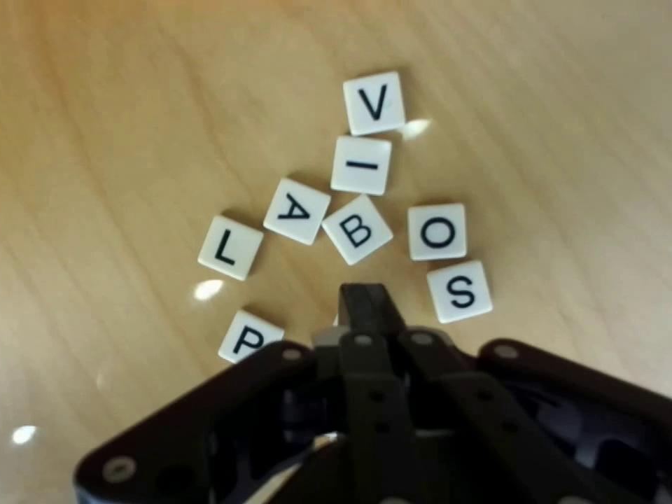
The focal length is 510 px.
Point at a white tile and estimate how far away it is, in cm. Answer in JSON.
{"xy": [358, 232], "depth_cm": 17.9}
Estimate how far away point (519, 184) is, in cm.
17.8
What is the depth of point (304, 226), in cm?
17.9
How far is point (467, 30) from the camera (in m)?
0.174
